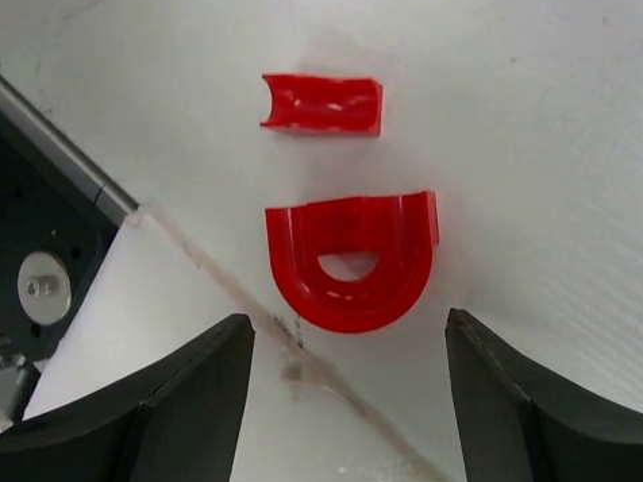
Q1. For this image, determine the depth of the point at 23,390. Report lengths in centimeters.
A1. 24.3 cm

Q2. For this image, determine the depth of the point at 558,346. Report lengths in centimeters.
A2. 14.1 cm

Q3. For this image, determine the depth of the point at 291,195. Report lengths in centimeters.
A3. 17.7 cm

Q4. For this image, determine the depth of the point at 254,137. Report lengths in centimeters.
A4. 18.3 cm

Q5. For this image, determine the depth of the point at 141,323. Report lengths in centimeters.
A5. 20.7 cm

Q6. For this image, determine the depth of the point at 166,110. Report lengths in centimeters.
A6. 20.0 cm

